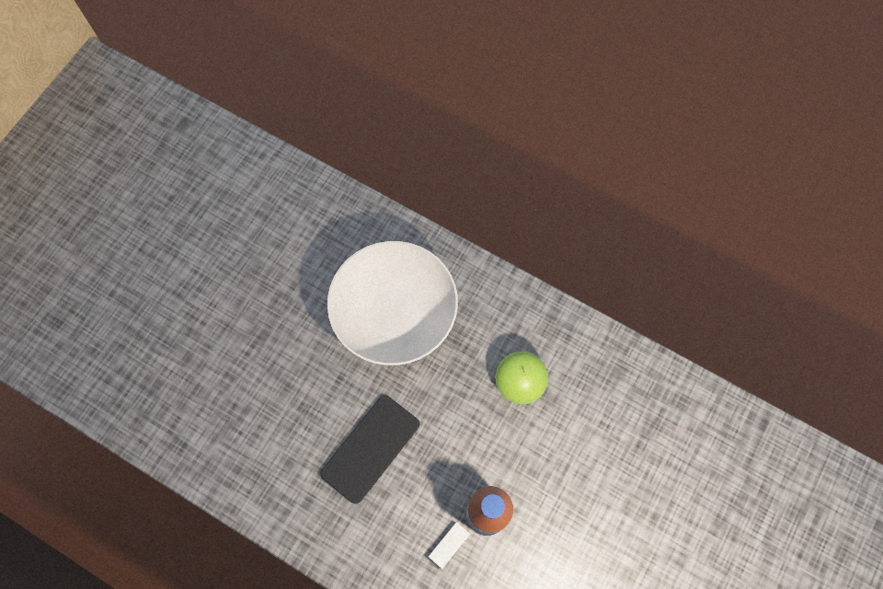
distance the phone near (x=370, y=449) and the block near (x=449, y=545)
Tell me briefly. ~0.6 feet
distance the bottle near (x=489, y=511) and the bowl near (x=392, y=303)
Tell me briefly. ~1.3 feet
distance point (x=388, y=301) and point (x=398, y=439)
Tell me briefly. ~0.7 feet
distance point (x=518, y=261) and point (x=432, y=344)
Tell me briefly. ~2.9 feet
distance point (x=339, y=299) and point (x=163, y=303)
Tell me briefly. ~0.9 feet
Tell me how far into the scene point (x=398, y=439) sits, measured from the camera. Tell me briefly. About 4.1 feet from the camera.
how far away is the phone near (x=370, y=449) from the camera in this shot
Tell me briefly. I'd say 4.0 feet.
How far off is the block near (x=449, y=545) from whoever took this picture? Tell me briefly. Looks like 3.9 feet.
